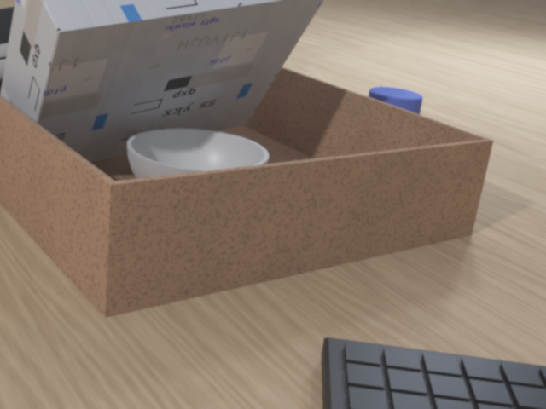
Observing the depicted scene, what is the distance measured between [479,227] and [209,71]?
24.2 centimetres

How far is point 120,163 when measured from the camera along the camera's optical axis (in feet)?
2.047

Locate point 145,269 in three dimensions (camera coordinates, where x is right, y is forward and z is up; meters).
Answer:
(-0.068, 0.398, -0.035)

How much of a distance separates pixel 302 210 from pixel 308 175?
0.073 ft

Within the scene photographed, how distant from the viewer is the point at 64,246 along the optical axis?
428 mm

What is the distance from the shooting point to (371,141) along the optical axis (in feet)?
2.091

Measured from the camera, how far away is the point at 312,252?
0.471 meters

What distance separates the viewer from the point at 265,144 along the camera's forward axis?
72.8cm

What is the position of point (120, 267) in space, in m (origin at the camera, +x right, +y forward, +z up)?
(-0.079, 0.388, -0.033)

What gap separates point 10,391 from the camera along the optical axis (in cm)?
32.5

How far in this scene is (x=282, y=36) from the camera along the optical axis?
0.569 meters

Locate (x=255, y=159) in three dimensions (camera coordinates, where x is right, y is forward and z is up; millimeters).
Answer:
(-13, 567, 34)

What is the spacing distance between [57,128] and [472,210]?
308mm

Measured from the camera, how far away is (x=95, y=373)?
13.59 inches

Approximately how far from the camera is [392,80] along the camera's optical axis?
1.151m

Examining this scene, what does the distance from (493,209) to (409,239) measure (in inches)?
5.57
